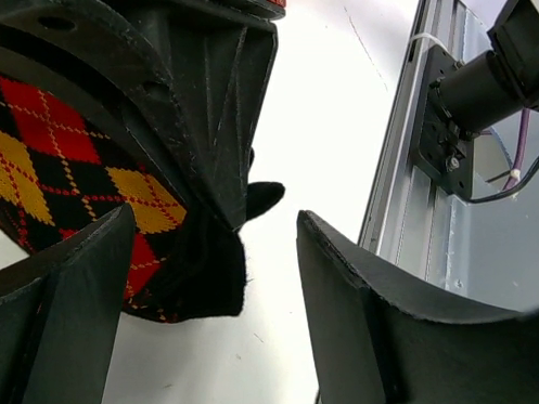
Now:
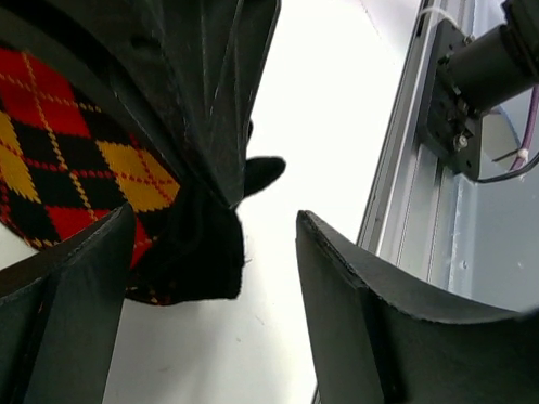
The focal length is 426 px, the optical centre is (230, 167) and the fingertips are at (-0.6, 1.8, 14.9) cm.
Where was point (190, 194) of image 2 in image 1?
[196, 219]
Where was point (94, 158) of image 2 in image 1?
[104, 183]
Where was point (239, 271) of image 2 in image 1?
[241, 290]
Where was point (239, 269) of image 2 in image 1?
[241, 287]
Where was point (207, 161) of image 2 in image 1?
[211, 188]
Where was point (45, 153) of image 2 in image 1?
[58, 179]
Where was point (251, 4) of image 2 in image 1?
[250, 44]
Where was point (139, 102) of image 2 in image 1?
[149, 136]
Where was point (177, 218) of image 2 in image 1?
[184, 241]
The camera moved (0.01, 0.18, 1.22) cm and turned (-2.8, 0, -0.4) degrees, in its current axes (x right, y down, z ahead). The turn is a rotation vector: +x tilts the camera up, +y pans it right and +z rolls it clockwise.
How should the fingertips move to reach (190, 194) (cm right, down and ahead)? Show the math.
Same point in image 1: (196, 219)
Lens distortion: small
Without the rotation = (196, 219) rotated by (2.8, 0, 0.4) degrees = (196, 198)
Disparity in x = 196 - 190 = 6 px, too small to triangulate
Depth: about 15.3 cm
Right of the camera = (x - centre x) * depth / focal length = (190 - 230) * 15.3 / 426 = -1.4 cm
Down from the camera = (y - centre y) * depth / focal length = (194 - 167) * 15.3 / 426 = 1.0 cm
From the fingertips = (right, down, depth) - fingertips = (-1.4, 1.0, 15.3) - (-0.6, 1.8, 14.9) = (-0.8, -0.8, 0.4) cm
Between the fingers? maybe
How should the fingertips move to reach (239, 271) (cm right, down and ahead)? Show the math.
Same point in image 1: (241, 290)
Lens distortion: small
Without the rotation = (241, 290) rotated by (2.8, 0, 0.4) degrees = (240, 268)
Disparity in y = 268 - 271 = -3 px, too small to triangulate
Depth: about 14.2 cm
Right of the camera = (x - centre x) * depth / focal length = (239 - 230) * 14.2 / 426 = 0.3 cm
Down from the camera = (y - centre y) * depth / focal length = (271 - 167) * 14.2 / 426 = 3.5 cm
From the fingertips = (right, down, depth) - fingertips = (0.3, 3.5, 14.2) - (-0.6, 1.8, 14.9) = (0.9, 1.7, -0.7) cm
Between the fingers? yes
